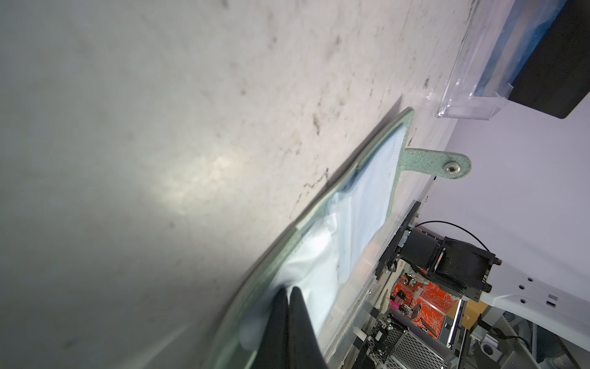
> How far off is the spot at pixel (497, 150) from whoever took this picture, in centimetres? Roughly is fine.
52 centimetres
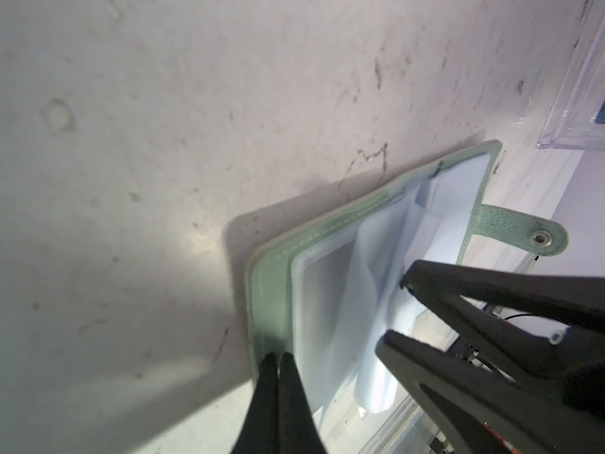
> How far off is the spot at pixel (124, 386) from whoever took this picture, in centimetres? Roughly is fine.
6 centimetres
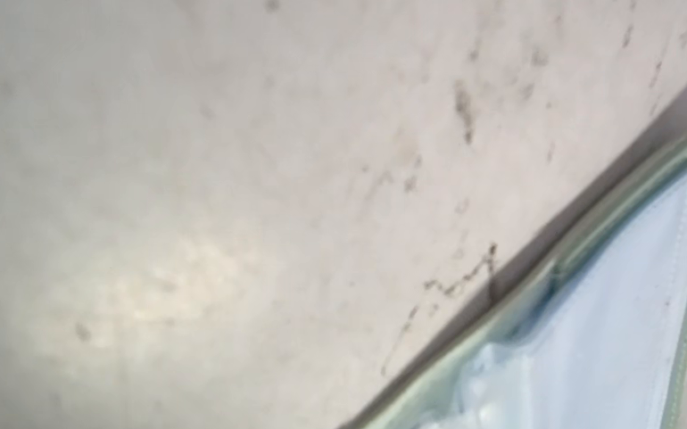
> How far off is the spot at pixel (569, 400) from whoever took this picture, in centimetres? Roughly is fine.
11 centimetres
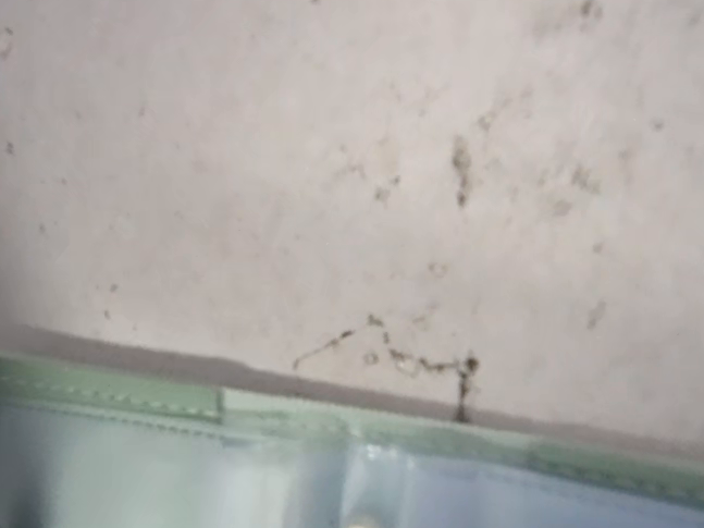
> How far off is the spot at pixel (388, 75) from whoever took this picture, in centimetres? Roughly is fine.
10 centimetres
